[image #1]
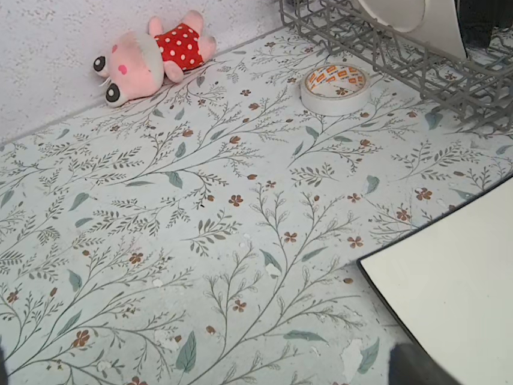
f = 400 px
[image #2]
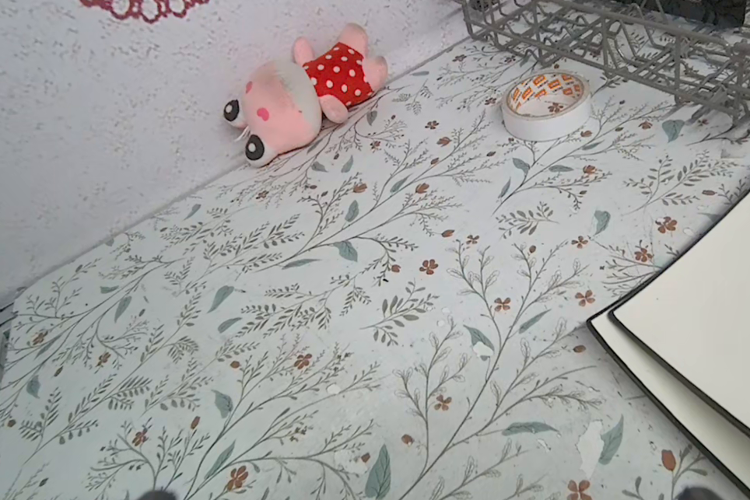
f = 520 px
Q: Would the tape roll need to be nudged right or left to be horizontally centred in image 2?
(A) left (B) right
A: (A)
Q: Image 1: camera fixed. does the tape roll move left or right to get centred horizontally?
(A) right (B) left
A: (B)
